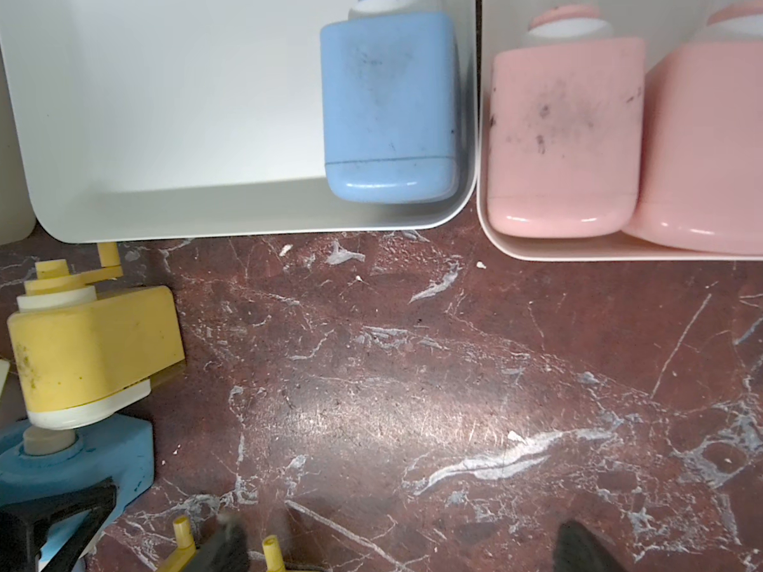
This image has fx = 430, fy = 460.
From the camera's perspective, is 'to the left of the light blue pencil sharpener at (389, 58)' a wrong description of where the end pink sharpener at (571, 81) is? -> Yes
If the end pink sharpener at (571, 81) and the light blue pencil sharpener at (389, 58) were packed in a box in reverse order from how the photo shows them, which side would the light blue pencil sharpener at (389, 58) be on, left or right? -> Right
